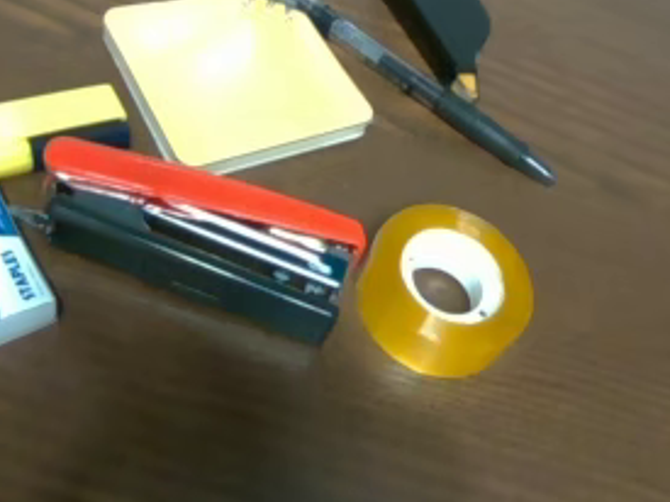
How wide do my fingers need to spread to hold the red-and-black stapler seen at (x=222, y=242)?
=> 3.9 centimeters
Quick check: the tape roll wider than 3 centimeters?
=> yep
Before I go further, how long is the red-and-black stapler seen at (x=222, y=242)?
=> 9.3 centimeters
